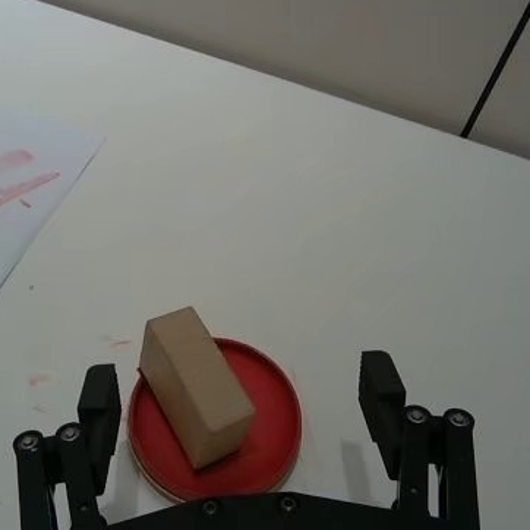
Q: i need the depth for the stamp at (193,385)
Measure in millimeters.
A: 196
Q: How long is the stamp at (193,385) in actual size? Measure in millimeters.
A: 55
